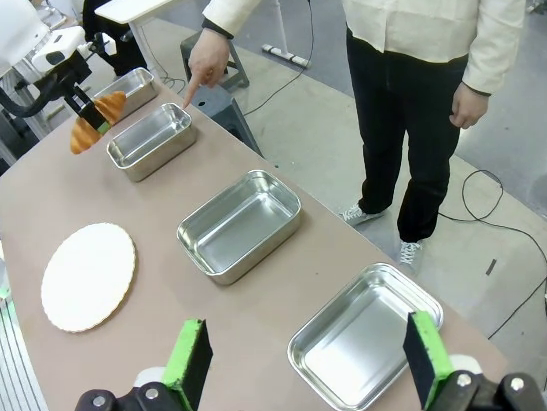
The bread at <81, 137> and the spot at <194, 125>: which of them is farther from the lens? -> the spot at <194, 125>
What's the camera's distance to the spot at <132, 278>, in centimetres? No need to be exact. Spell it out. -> fifty-nine centimetres
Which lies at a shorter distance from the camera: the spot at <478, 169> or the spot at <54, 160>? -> the spot at <54, 160>
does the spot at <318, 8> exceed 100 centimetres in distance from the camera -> yes
